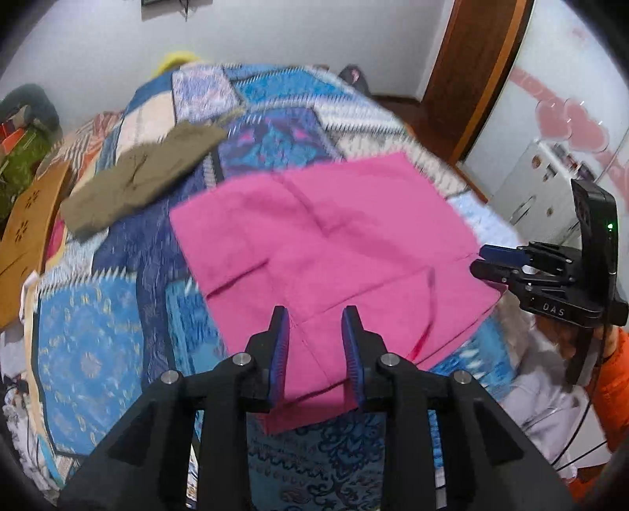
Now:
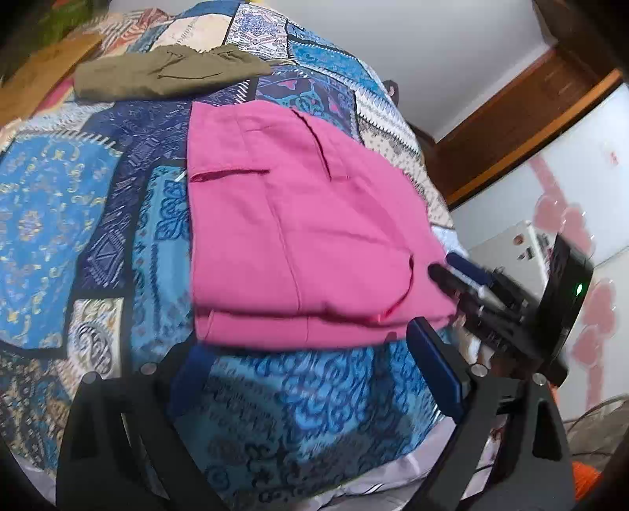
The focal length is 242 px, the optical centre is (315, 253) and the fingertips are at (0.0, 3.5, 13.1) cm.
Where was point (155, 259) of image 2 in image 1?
[193, 368]
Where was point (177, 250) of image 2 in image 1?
[205, 354]
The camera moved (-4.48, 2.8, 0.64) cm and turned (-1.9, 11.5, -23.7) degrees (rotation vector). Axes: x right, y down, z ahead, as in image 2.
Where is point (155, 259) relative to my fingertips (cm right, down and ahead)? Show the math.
Match in image 1: (193, 368)
Lens distortion: too large to triangulate
Depth ≈ 11.6 cm
Right of the camera ≈ -9.1 cm
Down from the camera ≈ 0.3 cm
From the fingertips = (right, down, depth) - fingertips = (-9.1, 0.3, 11.6) - (0.0, 3.5, 13.1) = (-9.1, -3.2, -1.5) cm
Would closing now pinch that exact spot? no
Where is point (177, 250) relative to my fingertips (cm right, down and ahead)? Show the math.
Match in image 1: (205, 354)
Lens distortion: too large to triangulate
Depth ≈ 12.1 cm
Right of the camera ≈ -7.9 cm
Down from the camera ≈ -0.2 cm
From the fingertips = (right, down, depth) - fingertips = (-7.9, -0.2, 12.1) - (0.0, 3.5, 13.1) = (-7.9, -3.7, -1.0) cm
Would closing now pinch that exact spot? no
